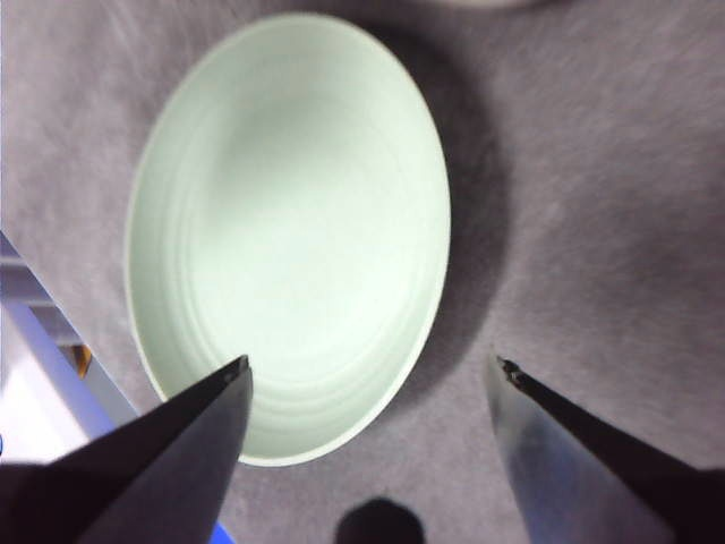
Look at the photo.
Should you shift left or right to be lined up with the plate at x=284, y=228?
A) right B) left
B)
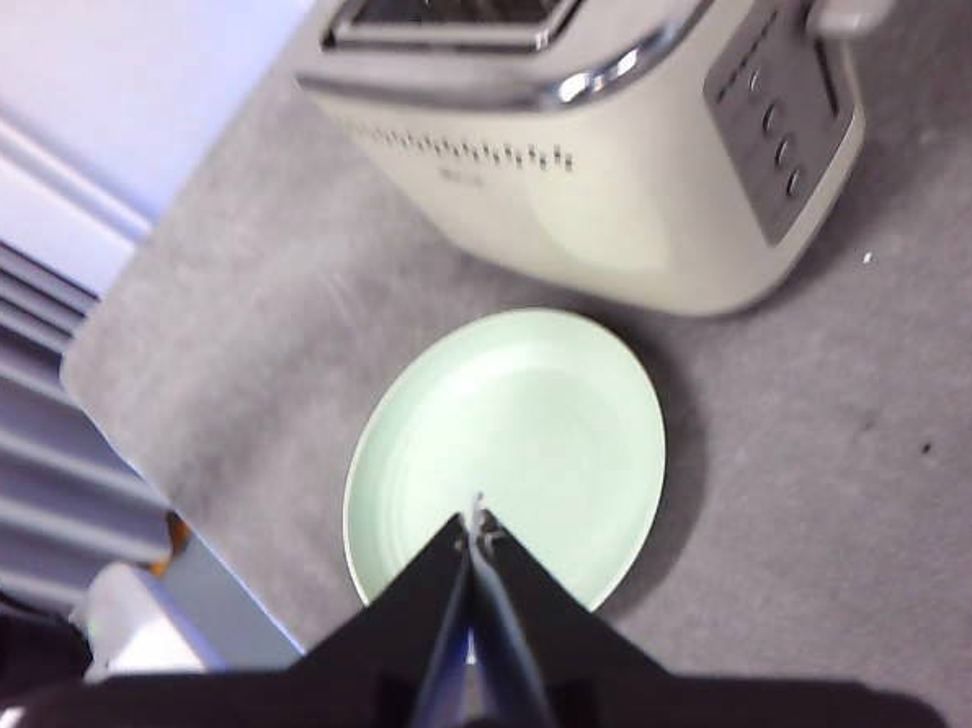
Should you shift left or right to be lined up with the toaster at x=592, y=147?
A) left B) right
B)
